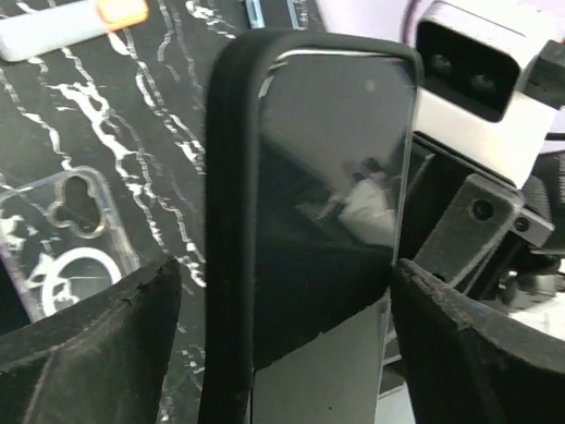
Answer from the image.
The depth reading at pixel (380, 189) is 12.0 centimeters.
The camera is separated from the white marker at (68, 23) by 30.0 centimeters.
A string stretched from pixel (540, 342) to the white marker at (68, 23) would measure 31.9 centimeters.
